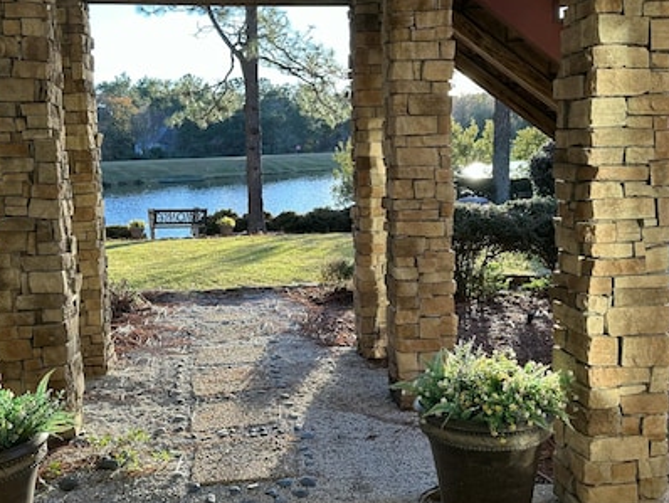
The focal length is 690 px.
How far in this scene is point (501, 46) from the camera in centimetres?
647

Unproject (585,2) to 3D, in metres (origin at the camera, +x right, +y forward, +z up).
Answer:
(1.27, 3.43, 1.26)

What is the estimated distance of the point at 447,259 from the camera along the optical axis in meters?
5.61

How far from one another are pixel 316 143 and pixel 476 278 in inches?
1514

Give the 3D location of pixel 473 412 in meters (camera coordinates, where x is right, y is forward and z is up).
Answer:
(0.71, 3.53, -0.82)

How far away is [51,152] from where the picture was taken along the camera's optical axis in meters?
4.82

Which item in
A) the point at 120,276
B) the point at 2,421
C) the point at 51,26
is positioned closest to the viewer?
the point at 2,421

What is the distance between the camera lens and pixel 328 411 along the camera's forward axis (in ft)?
18.5

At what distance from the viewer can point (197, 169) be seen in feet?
131

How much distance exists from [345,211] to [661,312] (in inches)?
565

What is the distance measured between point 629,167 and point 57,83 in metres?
3.98

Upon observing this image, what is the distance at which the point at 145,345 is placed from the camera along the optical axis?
7549 mm

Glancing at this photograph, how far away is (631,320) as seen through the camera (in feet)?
11.7

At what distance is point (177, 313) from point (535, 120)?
5089 mm

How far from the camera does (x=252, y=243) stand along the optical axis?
1494cm

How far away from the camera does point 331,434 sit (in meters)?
5.17

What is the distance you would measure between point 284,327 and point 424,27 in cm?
417

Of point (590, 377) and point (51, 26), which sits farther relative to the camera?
point (51, 26)

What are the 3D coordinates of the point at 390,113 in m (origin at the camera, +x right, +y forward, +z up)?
(0.45, 5.44, 1.10)

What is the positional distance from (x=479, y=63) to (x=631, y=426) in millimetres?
4922

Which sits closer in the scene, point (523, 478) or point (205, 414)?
point (523, 478)

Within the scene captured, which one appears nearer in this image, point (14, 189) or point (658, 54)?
point (658, 54)

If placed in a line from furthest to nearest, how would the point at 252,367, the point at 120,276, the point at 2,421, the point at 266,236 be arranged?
the point at 266,236 > the point at 120,276 > the point at 252,367 > the point at 2,421
